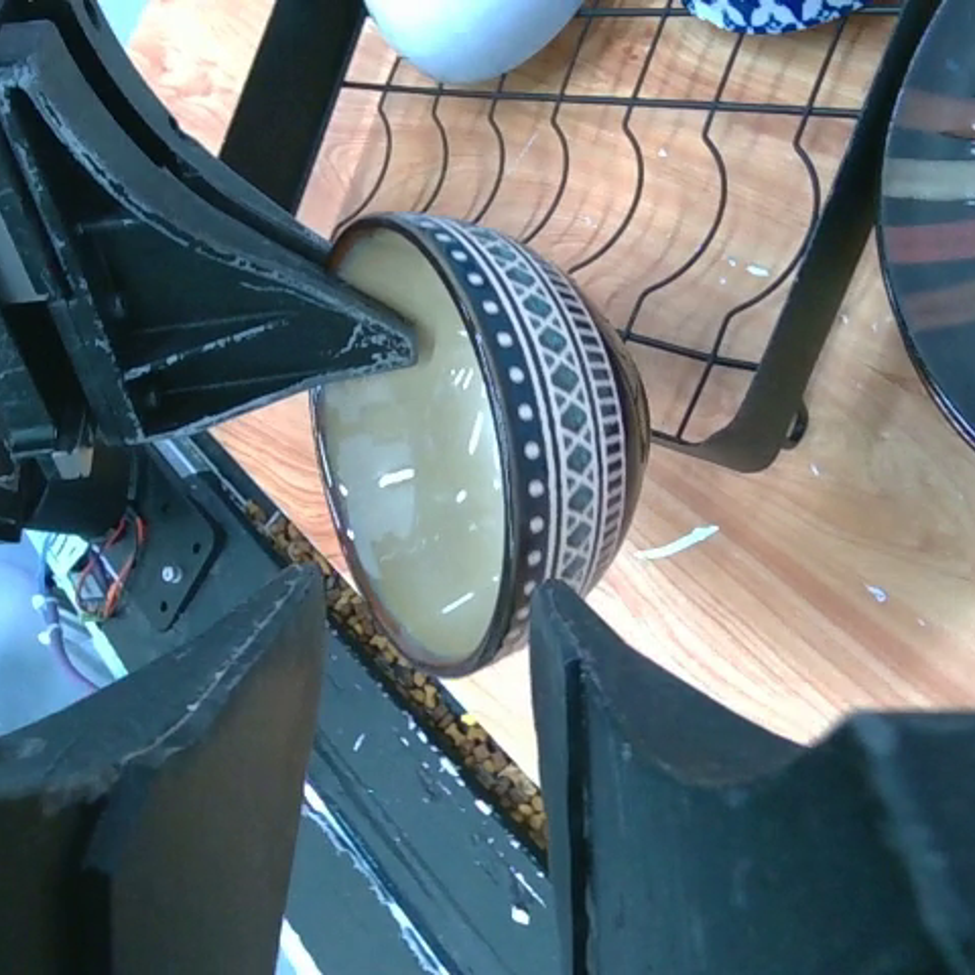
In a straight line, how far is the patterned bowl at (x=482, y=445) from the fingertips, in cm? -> 4.0
